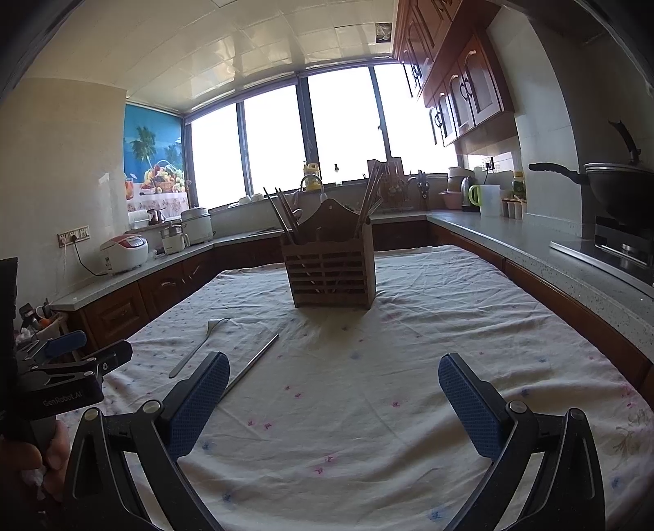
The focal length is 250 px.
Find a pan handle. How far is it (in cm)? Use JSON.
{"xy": [534, 168], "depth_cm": 46.7}
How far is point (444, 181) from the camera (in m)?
1.69
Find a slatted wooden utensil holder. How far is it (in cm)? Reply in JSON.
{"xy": [330, 270], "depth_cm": 41.5}
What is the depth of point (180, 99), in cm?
169.1
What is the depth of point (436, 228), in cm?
117.2
